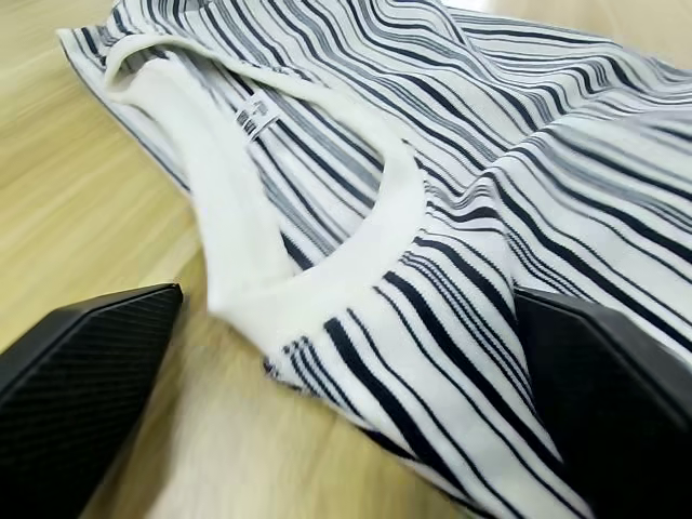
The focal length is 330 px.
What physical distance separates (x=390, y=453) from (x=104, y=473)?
0.06 metres

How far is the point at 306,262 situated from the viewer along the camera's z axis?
0.10 metres

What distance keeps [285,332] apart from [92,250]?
79 mm

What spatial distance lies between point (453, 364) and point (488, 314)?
1.6 cm

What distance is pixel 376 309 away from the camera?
8.0 cm

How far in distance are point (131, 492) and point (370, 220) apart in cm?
9.0

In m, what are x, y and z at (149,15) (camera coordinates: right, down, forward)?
(-0.093, -0.123, 0.152)

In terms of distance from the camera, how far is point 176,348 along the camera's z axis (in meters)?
0.09

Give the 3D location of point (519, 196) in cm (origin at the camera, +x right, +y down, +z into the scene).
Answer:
(5.4, -2.6, 10.4)

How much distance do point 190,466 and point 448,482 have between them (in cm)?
6.0

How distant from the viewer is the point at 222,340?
8.6 cm

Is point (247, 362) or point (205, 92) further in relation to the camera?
point (205, 92)

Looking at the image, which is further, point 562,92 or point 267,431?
point 562,92

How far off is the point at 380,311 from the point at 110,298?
0.06 m

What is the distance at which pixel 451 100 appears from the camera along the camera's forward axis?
5.17 inches

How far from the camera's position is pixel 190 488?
0.249ft

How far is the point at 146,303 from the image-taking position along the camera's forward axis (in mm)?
77

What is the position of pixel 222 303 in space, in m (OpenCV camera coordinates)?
(-0.033, 0.006, 0.085)

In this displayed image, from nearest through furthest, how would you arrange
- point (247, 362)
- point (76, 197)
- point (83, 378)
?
1. point (83, 378)
2. point (247, 362)
3. point (76, 197)

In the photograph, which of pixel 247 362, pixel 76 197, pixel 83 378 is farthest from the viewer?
pixel 76 197

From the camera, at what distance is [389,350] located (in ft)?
0.25

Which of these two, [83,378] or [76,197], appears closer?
[83,378]

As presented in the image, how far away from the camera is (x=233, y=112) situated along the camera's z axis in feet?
0.41
